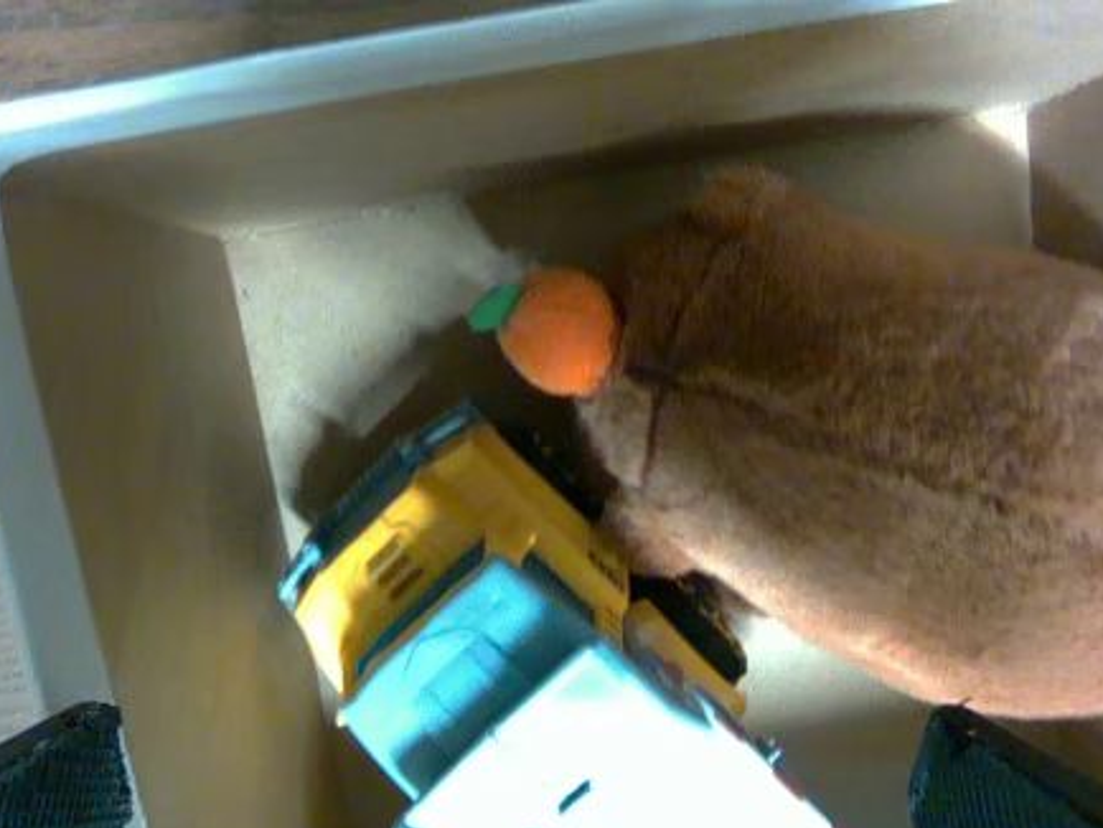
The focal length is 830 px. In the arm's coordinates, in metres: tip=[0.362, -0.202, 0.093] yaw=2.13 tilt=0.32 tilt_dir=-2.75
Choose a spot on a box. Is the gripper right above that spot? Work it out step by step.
Box: at (237, 333)
Where the gripper would land: (490, 663)
Error right in the picture: about -0.053 m
Error up in the picture: about 0.049 m
Picture right, in the arm's axes = (cos(yaw), sin(yaw)) = (cos(2.13), sin(2.13)) = (-0.531, 0.848)
Picture up, in the arm's axes = (-sin(yaw), cos(yaw)) = (-0.848, -0.531)
Move = error right * picture right + error up * picture up = -0.053 * (-0.531, 0.848) + 0.049 * (-0.848, -0.531) = (-0.013, -0.071) m
Target = tip + move = (0.362, -0.202) + (-0.013, -0.071) = (0.349, -0.273) m
Length of the move = sqrt((-0.013)^2 + (-0.071)^2) = 0.072 m
Lined up (within 0.02 m)? 0.072 >= 0.02, so no
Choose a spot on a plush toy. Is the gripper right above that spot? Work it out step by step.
Plush toy: at (926, 435)
Where the gripper would land: (490, 663)
Error right in the picture: about 0.057 m
Error up in the picture: about 0.035 m
Picture right, in the arm's axes = (cos(yaw), sin(yaw)) = (cos(2.13), sin(2.13)) = (-0.531, 0.848)
Picture up, in the arm's axes = (-sin(yaw), cos(yaw)) = (-0.848, -0.531)
Move = error right * picture right + error up * picture up = 0.057 * (-0.531, 0.848) + 0.035 * (-0.848, -0.531) = (-0.060, 0.030) m
Target = tip + move = (0.362, -0.202) + (-0.060, 0.030) = (0.302, -0.172) m
Length of the move = sqrt((-0.060)^2 + 0.030^2) = 0.067 m
Lined up (within 0.02 m)? 0.067 >= 0.02, so no
